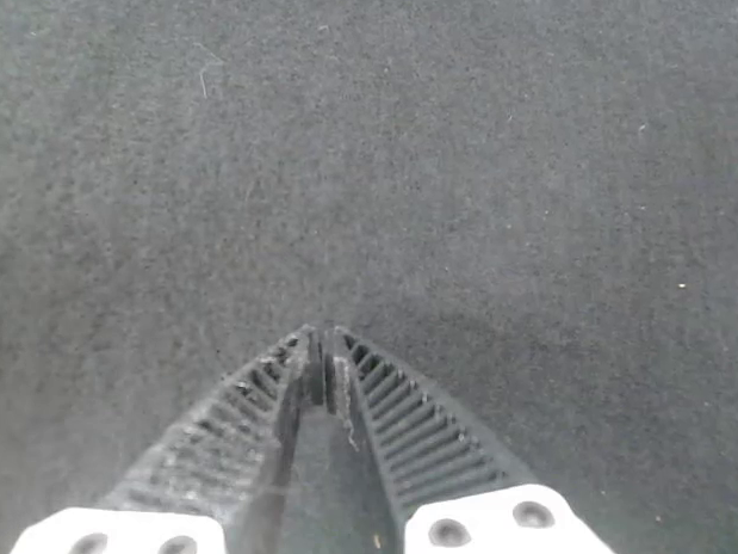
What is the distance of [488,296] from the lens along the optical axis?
0.148m

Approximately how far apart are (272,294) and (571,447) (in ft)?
0.289

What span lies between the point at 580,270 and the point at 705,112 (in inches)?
2.45

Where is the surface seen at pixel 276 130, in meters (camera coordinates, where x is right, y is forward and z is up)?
(-0.026, 0.154, 0.042)

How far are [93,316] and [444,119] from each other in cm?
11.1

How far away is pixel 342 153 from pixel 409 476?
0.096 m

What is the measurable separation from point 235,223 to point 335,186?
0.030 metres

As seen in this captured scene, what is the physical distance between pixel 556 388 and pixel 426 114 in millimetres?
84

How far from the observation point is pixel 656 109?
0.524ft

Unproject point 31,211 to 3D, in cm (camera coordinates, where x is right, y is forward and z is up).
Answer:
(-9.2, 14.7, 1.8)

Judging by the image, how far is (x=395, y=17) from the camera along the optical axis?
0.161 meters

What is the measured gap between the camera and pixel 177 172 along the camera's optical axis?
15.0 cm

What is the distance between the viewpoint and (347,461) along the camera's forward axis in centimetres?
13.9

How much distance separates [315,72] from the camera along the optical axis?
15.7 centimetres

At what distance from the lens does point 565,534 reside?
7.3 cm

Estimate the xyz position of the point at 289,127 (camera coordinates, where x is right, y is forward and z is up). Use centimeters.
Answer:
(-2.3, 15.4, 4.3)

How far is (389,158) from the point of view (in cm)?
15.4

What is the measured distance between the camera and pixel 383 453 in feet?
0.296
